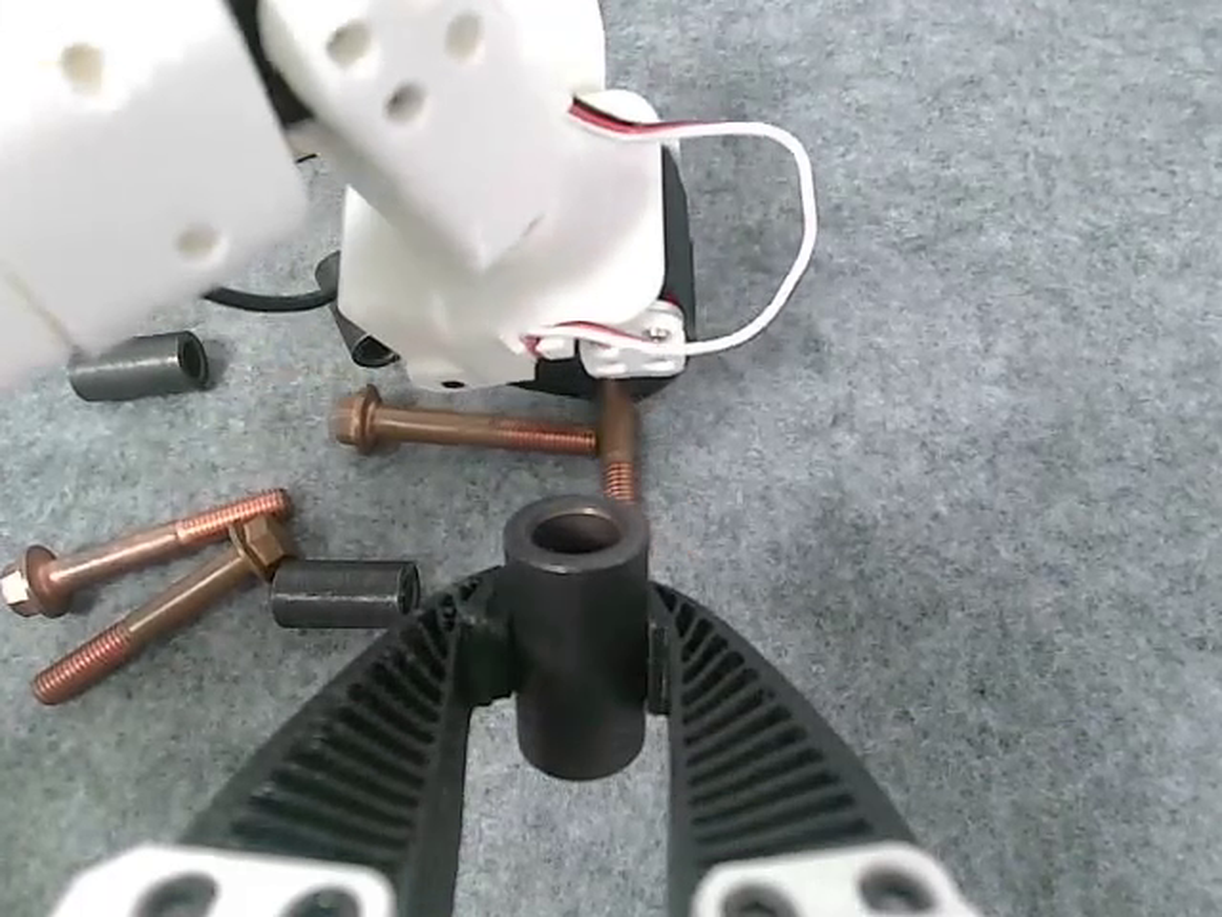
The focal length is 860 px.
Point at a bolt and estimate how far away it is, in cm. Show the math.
Pixel: (260, 543)
Endpoints: (33, 685), (286, 531)
Span in the image = sqrt((286 - 33)**2 + (685 - 531)**2) = 296 px
Actual span ~ 7.5 cm
Distance from the camera = focal length * actual span / span in the image = 860 * 7.5 / 296 = 21.8 cm
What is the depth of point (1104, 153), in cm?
28.3
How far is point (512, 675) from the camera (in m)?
0.124
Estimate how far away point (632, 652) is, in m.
0.121
